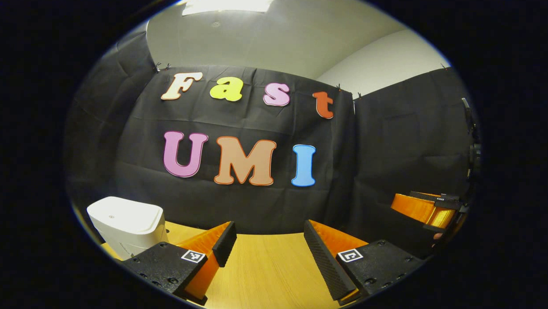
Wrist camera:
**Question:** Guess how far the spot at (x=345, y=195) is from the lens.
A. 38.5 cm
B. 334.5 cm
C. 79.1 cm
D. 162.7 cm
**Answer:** C

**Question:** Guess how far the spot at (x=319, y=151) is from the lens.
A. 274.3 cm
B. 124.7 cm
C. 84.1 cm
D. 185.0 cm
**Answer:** C

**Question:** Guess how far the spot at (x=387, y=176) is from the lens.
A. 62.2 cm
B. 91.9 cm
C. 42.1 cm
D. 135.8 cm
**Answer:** A

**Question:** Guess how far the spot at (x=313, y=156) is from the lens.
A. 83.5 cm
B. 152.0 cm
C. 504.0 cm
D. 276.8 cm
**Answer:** A

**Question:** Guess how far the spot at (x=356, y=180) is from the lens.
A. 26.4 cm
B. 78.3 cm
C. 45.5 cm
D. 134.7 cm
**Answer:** B

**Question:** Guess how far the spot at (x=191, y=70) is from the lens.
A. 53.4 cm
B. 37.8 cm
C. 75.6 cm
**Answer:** C

